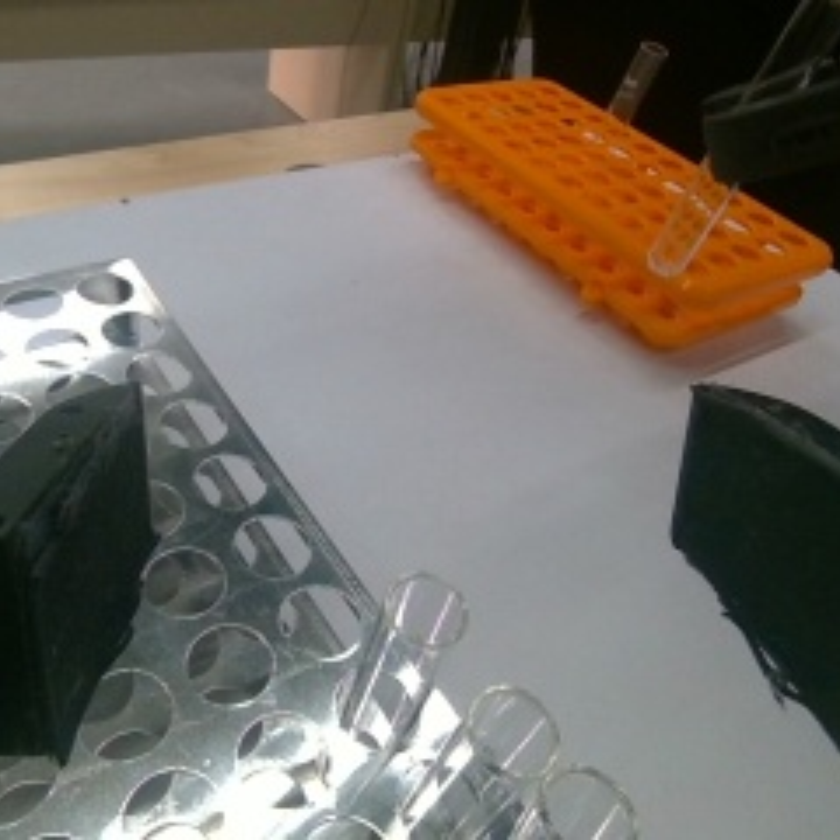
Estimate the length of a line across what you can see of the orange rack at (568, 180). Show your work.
Actual span ≈ 24.5 cm
Edge pixels: (422, 99), (768, 312)
Apparent span = √((768 - 422)² + (312 - 99)²) = 406 px
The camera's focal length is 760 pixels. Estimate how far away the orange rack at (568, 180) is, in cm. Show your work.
Depth = focal length · actual span / apparent span = 760 · 24.5 / 406 = 45.9 cm
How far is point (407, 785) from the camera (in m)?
0.151
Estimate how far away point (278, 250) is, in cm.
42.4
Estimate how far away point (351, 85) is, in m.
1.820
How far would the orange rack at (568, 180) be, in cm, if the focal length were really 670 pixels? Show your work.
Depth = focal length · actual span / apparent span = 670 · 24.5 / 406 = 40.4 cm
